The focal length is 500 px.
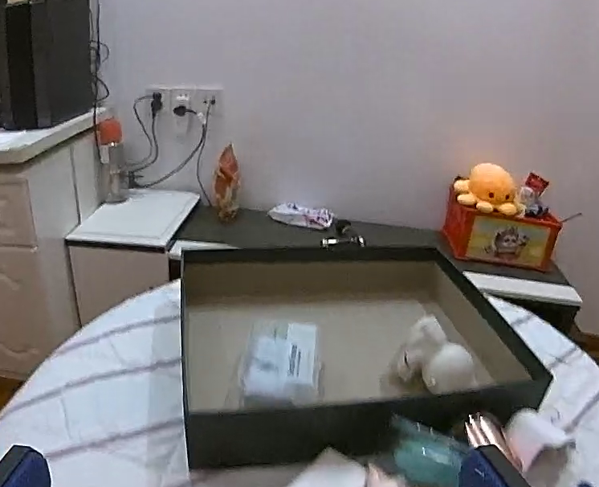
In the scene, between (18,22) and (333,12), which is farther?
(333,12)

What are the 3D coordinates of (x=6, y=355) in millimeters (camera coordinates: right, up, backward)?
(-853, -309, -1232)

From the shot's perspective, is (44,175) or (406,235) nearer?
(44,175)

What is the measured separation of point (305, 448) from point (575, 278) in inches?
64.67

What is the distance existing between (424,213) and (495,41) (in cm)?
59.7

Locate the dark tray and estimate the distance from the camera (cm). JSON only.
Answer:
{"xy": [327, 433], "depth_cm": 30.1}

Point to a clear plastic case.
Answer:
(283,361)

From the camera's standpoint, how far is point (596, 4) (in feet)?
4.05

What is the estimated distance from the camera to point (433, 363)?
0.37 m

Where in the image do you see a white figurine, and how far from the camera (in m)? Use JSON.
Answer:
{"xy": [435, 357], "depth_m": 0.372}

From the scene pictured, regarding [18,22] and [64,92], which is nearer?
[18,22]

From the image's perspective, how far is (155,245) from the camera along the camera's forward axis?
1231 mm

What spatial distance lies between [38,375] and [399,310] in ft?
1.16

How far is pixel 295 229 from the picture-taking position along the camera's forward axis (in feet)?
4.69

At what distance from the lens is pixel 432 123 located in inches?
56.72

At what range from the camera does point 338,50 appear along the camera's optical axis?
1.37 meters

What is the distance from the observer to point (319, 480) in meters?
0.28

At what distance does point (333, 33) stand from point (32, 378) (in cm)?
127.4

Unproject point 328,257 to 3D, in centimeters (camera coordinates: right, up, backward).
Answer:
(2.9, -1.4, -50.7)

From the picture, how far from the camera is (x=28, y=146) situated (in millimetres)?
1012
